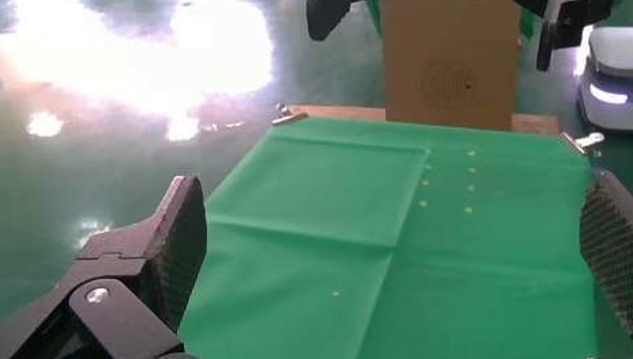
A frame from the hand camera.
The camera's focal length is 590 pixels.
| point x=551, y=302 distance to camera | 752 mm |
| dist point x=559, y=356 to point x=368, y=164 | 457 mm |
| point x=559, y=356 range from camera | 682 mm |
| point x=233, y=243 range from camera | 860 mm |
